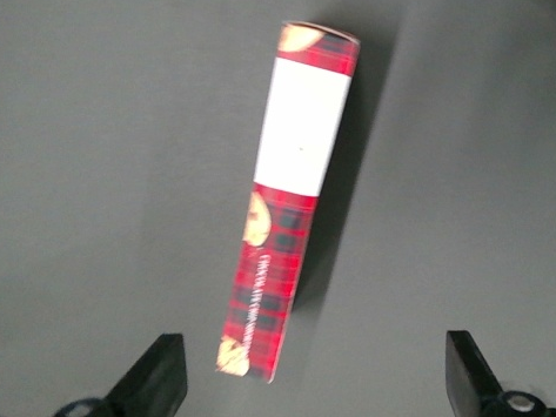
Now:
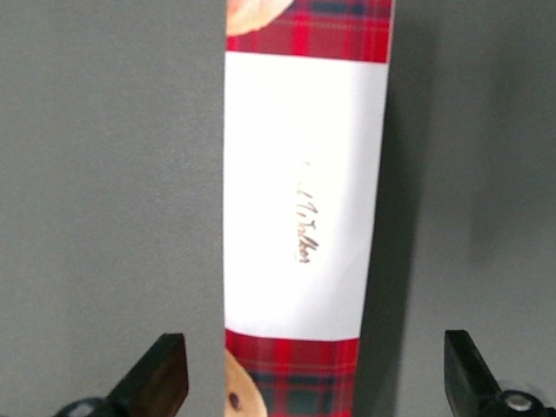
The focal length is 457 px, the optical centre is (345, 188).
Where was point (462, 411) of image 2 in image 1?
on the gripper
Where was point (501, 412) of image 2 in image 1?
on the gripper
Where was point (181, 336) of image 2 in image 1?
on the gripper
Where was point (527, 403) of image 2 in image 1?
on the gripper
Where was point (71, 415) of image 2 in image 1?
on the gripper
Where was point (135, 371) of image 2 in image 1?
on the gripper
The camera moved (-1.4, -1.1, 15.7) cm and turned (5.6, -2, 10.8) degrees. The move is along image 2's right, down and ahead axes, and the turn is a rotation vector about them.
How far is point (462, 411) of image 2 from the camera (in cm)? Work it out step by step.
Match in image 1: it moves with the camera, so can't triangulate
Depth ≈ 12.3 cm
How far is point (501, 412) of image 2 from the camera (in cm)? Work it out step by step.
Match in image 1: it moves with the camera, so can't triangulate
Depth ≈ 10.0 cm
